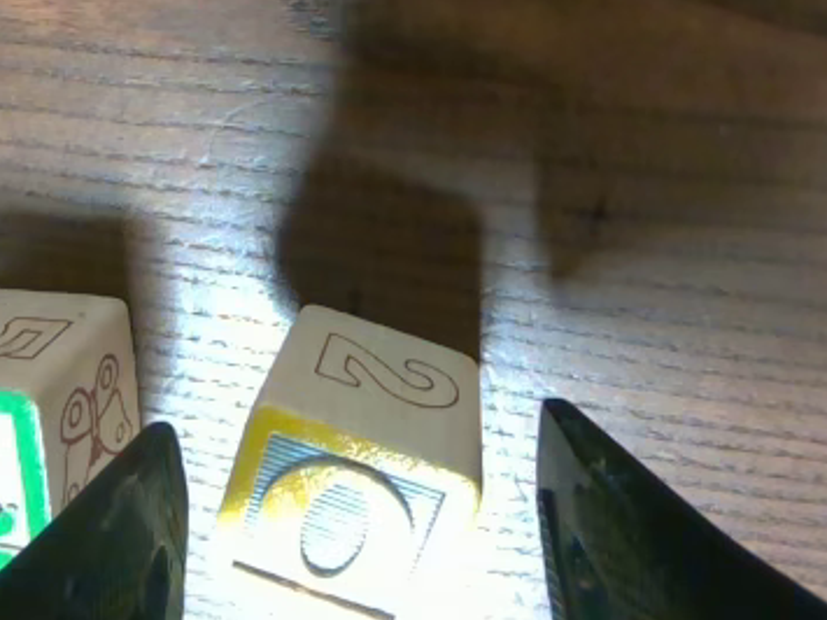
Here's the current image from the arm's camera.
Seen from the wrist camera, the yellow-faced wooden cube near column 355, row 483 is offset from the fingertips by 0.002 m to the right.
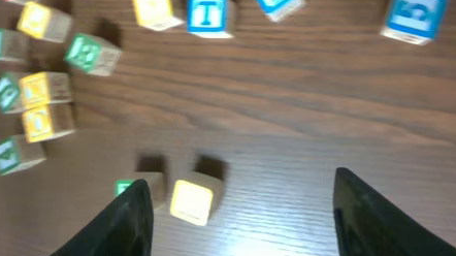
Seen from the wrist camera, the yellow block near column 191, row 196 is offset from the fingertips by 0.034 m to the left.
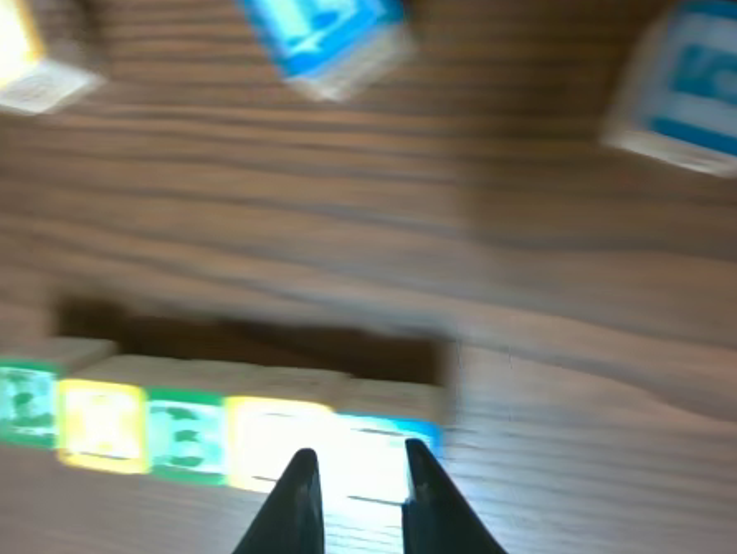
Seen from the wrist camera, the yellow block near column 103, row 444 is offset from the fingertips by 0.079 m to the left.
